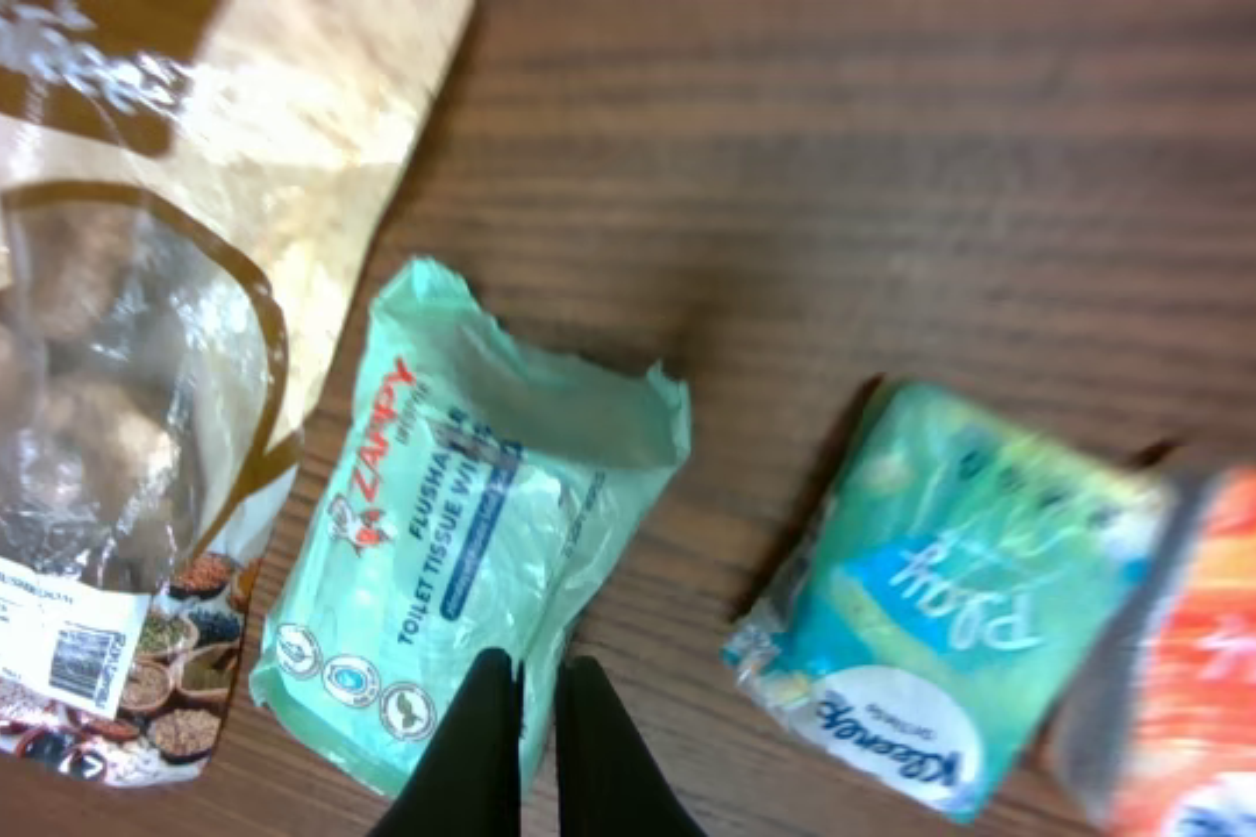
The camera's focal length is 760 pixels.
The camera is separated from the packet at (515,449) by 148 millimetres.
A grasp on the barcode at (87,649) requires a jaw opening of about 14 millimetres.
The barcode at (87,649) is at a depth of 184 millimetres.
